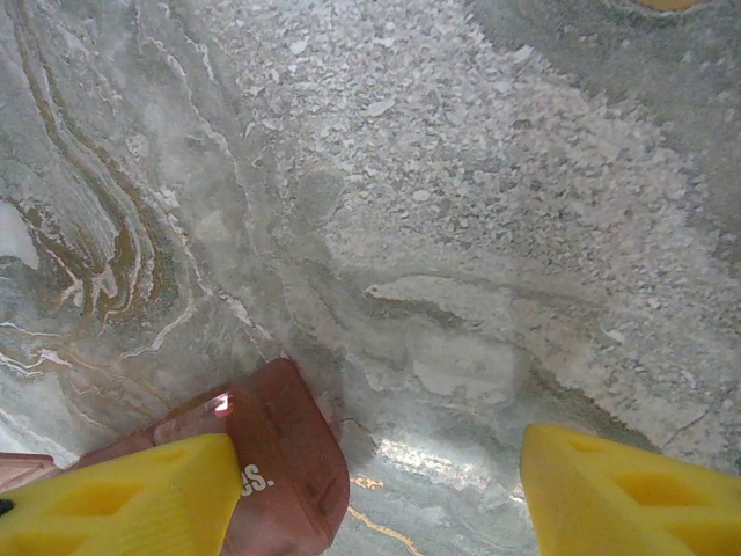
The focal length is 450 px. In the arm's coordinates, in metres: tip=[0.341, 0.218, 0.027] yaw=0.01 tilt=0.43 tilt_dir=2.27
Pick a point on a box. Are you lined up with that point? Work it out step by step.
Box: pixel (284, 446)
Spot straight below the gripper: (392, 422)
Offset right in the image: about -0.017 m
Offset up in the image: about 0.002 m
Image right, in the arm's axes = (cos(yaw), sin(yaw)) = (cos(0.01), sin(0.01)) = (1.000, 0.010)
Image up, in the arm's axes = (-sin(yaw), cos(yaw)) = (-0.010, 1.000)
Move = offset right * image right + offset up * image up = -0.017 * (1.000, 0.010) + 0.002 * (-0.010, 1.000) = (-0.017, 0.002) m
New position = tip + move = (0.341, 0.218) + (-0.017, 0.002) = (0.324, 0.220) m
Length of the move = sqrt((-0.017)^2 + 0.002^2) = 0.017 m
Lined up (within 0.02 m)? 0.017 < 0.02, so yes
